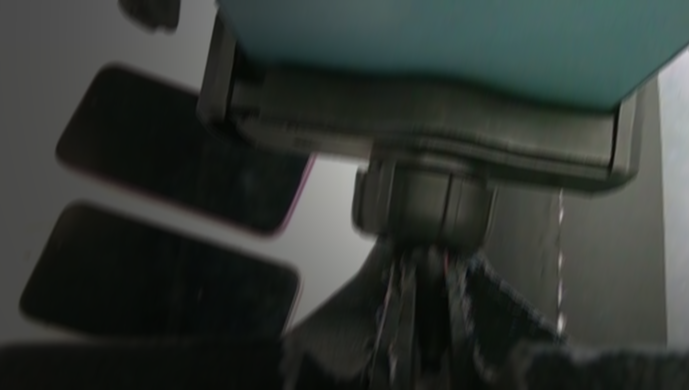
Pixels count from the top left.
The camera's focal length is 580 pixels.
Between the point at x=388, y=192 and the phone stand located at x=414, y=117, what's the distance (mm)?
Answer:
17
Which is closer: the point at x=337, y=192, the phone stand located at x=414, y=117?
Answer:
phone stand located at x=414, y=117
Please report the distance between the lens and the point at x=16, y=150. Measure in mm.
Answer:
391
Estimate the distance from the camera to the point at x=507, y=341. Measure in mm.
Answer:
75
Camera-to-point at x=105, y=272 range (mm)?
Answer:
362
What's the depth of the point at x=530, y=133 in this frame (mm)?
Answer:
102
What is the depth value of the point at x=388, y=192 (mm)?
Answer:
111
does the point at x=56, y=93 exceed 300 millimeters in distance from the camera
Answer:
Yes
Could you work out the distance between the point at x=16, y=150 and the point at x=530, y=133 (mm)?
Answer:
371
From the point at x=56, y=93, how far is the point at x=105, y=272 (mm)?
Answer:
124
